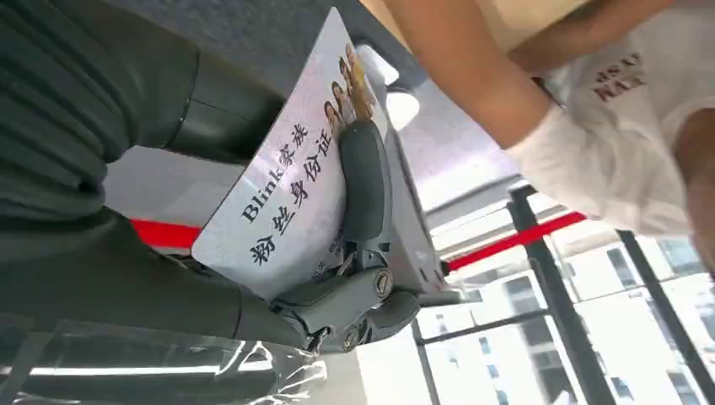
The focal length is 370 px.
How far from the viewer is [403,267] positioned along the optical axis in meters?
1.11
